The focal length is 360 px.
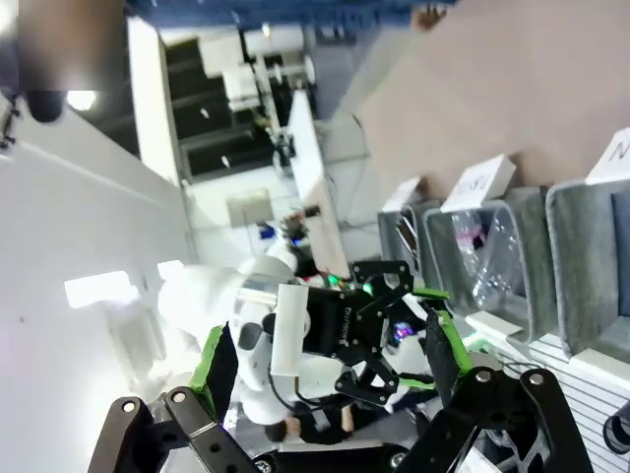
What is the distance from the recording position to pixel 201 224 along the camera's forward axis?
504.9 centimetres

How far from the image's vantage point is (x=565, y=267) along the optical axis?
0.327 metres

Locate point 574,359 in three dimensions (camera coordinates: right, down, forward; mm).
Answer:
(307, 130, 321)

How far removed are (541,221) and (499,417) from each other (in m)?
0.396

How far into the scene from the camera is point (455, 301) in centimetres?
65.9

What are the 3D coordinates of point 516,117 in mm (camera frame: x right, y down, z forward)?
(314, -196, 458)

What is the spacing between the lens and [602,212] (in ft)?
1.013

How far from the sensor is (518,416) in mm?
85

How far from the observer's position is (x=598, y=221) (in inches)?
12.34

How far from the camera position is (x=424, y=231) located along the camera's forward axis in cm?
70.7

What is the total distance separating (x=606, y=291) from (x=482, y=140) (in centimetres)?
33.5

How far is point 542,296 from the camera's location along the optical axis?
401 millimetres

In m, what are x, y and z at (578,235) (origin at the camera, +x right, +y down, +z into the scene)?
(0.302, -0.013, 0.323)

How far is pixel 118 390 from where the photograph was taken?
7.464 feet

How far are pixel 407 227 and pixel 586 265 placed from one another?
20.87 inches

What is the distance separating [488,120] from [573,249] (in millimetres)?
287
